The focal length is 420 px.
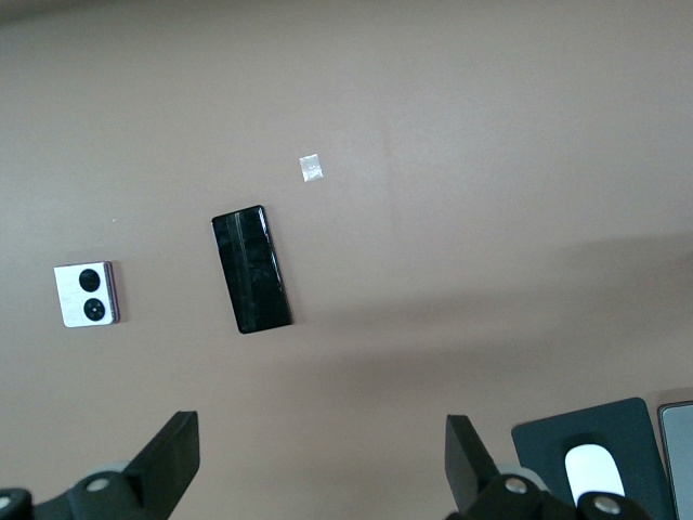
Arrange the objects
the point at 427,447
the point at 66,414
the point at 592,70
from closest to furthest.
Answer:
the point at 592,70 < the point at 427,447 < the point at 66,414

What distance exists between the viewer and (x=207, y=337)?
1.842ft

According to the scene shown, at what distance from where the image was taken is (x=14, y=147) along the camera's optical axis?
56.6 centimetres

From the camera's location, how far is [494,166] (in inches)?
19.46

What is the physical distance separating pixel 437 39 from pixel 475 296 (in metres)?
0.307

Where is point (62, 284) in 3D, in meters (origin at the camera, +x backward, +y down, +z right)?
(-0.564, 0.027, -0.390)

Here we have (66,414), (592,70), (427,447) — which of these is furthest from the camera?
(66,414)

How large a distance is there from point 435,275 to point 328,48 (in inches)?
11.97

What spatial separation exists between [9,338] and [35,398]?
0.094 meters

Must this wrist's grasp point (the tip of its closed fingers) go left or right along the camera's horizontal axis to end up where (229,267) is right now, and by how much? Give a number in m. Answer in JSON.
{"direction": "left", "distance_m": 0.145}

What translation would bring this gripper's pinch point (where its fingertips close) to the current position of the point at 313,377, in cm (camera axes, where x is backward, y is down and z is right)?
(-38.5, 8.5, -3.7)

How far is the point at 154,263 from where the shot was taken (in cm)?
56.0

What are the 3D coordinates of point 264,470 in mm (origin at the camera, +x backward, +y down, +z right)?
(-571, 282, -117)

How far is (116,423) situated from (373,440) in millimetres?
365

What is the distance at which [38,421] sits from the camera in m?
0.607

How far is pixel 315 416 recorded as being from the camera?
1.818 ft

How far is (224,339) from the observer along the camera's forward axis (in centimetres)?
55.9

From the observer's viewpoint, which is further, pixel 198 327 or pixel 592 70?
pixel 198 327

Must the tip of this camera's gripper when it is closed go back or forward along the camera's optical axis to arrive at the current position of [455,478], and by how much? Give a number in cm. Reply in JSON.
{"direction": "back", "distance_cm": 3.1}

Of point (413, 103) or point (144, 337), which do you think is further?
point (144, 337)

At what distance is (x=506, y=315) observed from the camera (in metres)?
0.511

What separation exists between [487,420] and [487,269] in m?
0.193

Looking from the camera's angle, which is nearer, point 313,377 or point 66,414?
point 313,377

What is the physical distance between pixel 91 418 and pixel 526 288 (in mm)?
621

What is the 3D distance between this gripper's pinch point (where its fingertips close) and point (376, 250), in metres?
0.369

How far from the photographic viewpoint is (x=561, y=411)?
51.5 cm

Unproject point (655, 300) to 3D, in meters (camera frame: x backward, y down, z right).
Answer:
(-0.488, 0.042, 0.359)
